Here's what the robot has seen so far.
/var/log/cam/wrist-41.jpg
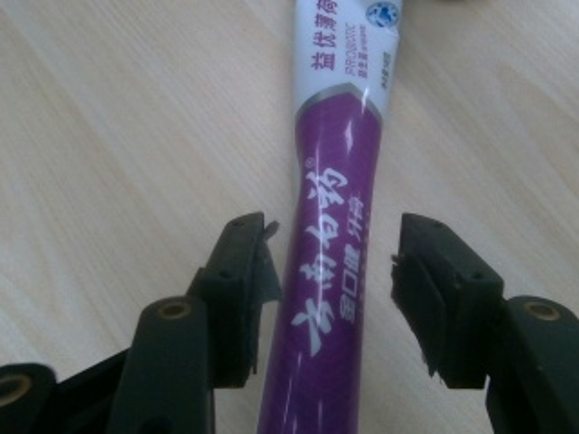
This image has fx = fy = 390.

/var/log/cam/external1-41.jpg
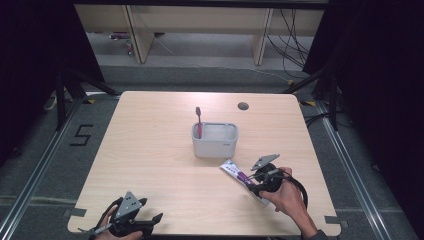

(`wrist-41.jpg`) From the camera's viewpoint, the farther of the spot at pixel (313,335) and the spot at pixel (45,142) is the spot at pixel (45,142).
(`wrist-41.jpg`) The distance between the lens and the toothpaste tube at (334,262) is 4 inches.
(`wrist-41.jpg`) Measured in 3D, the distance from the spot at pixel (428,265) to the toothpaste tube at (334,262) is 1 inch.
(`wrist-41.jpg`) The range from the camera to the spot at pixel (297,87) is 6 inches.
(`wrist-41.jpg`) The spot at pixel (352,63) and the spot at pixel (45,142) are 5 inches apart.
